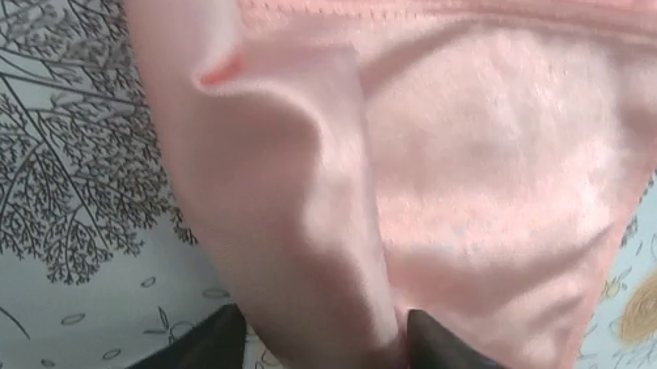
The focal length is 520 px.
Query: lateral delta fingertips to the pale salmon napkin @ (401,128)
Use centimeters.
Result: Something like 2.2 cm to the right.
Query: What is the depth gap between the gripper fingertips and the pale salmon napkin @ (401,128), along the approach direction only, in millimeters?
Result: Close to 40 mm.
